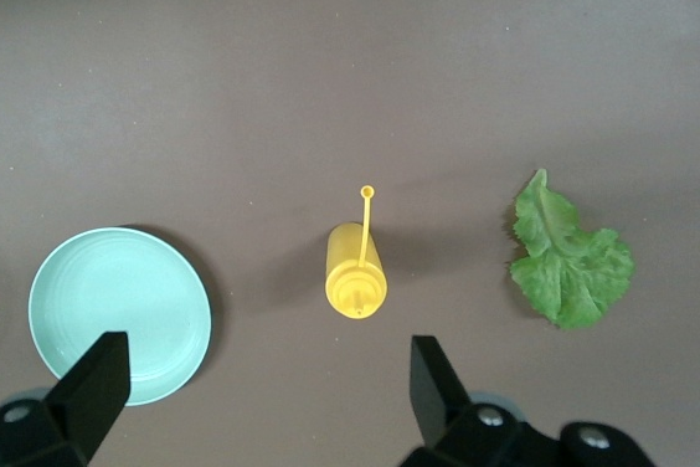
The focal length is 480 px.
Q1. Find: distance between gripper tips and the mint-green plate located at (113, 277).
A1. 0.419 m

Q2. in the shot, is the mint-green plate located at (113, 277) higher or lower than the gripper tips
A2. higher

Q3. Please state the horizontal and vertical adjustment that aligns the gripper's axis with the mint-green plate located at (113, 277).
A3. 0.198 m to the left, then 0.099 m down

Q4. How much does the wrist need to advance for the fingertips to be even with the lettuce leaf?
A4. 0.322 m

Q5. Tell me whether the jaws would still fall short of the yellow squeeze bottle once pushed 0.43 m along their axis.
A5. no

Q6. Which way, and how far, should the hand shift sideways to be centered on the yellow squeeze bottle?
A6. 0.051 m to the right

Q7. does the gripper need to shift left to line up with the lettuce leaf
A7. no

